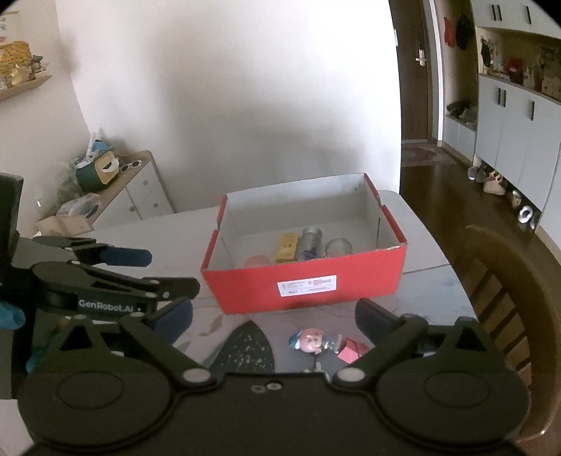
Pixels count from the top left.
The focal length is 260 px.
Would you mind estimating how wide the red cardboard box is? About 284 millimetres
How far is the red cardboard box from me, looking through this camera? About 351 millimetres
